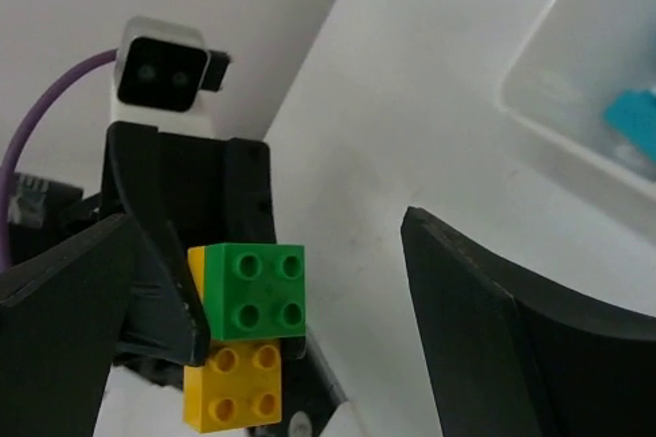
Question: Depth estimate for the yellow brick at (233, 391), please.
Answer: about 18.4 cm

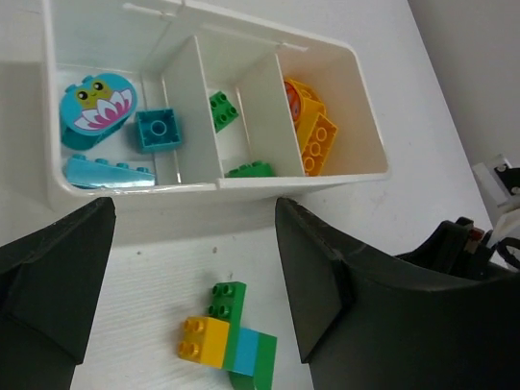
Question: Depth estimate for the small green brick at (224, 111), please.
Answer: about 36.3 cm

